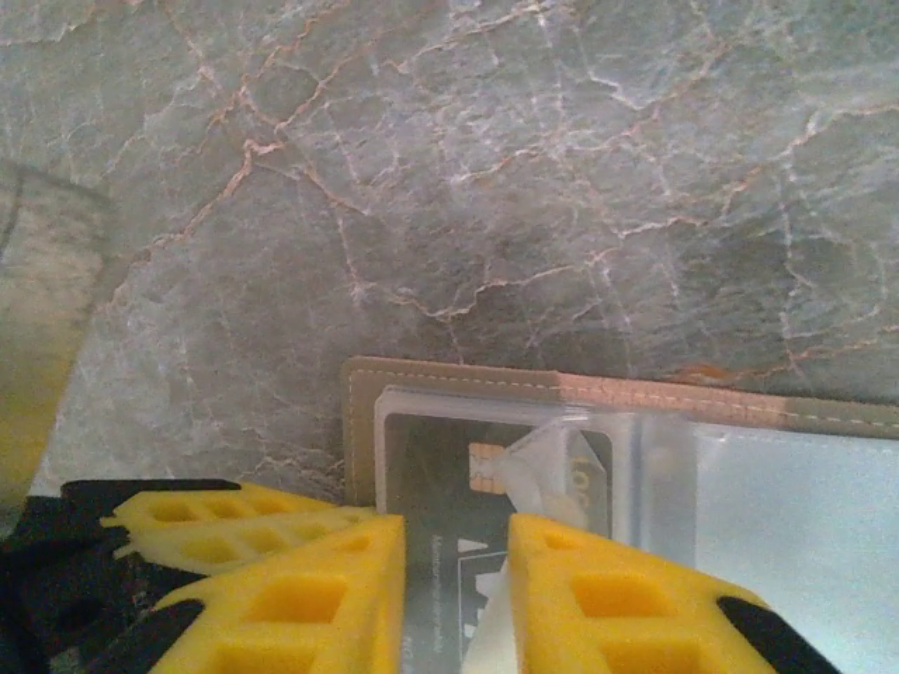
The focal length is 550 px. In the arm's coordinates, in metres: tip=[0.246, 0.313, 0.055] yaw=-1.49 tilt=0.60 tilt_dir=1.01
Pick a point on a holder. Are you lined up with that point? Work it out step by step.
Holder: pixel (450, 382)
Spot straight below the gripper: (528, 476)
Error right in the picture ≈ -0.023 m
Error up in the picture ≈ 0.019 m
Picture right, in the arm's axes = (cos(yaw), sin(yaw)) = (cos(-1.49), sin(-1.49)) = (0.081, -0.997)
Picture up, in the arm's axes = (-sin(yaw), cos(yaw)) = (0.997, 0.081)
Move = error right × picture right + error up × picture up = -0.023 × (0.081, -0.997) + 0.019 × (0.997, 0.081) = (0.017, 0.024) m
New position = tip + move = (0.246, 0.313) + (0.017, 0.024) = (0.263, 0.337) m
Length of the move = √(0.017² + 0.024²) = 0.029 m
Lined up (within 0.02 m)? 0.029 ≥ 0.02, so no
